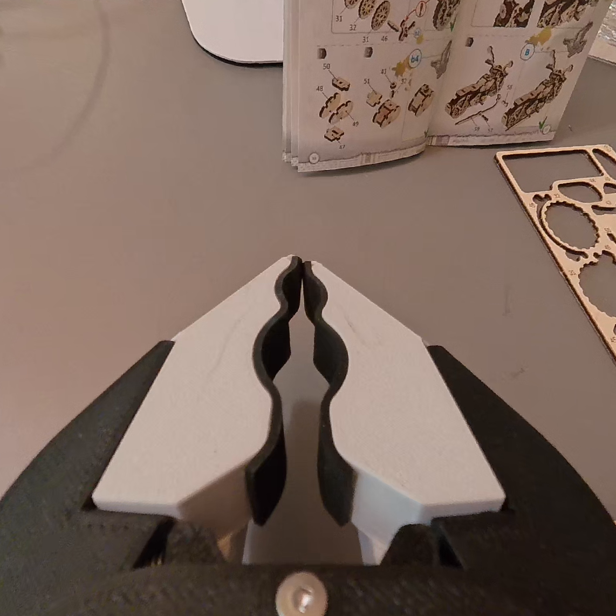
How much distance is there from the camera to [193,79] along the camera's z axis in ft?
0.799

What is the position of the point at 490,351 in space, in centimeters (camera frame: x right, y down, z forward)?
(8.3, 2.0, 19.7)

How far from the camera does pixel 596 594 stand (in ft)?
0.179

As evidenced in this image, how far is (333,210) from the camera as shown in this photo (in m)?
0.218

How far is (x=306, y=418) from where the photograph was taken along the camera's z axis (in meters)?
0.168

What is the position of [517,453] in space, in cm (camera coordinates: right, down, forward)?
(3.5, 2.4, 7.2)

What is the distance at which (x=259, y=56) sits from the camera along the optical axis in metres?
0.257

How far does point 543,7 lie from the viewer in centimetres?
21.6

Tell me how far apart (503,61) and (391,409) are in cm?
22.8

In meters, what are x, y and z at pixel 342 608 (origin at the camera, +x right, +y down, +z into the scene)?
(0.004, 0.035, 0.050)

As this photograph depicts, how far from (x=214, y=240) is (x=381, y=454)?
14.8 cm

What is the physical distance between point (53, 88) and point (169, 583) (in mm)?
250

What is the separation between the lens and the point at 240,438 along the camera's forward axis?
0.244ft

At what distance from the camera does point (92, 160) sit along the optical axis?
20.6 centimetres

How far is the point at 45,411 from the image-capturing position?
153mm
